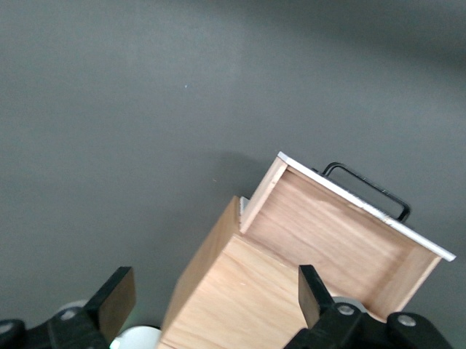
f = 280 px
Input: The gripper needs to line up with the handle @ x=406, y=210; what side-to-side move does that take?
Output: 12.1 in right
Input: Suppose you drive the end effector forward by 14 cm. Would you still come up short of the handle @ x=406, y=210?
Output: yes
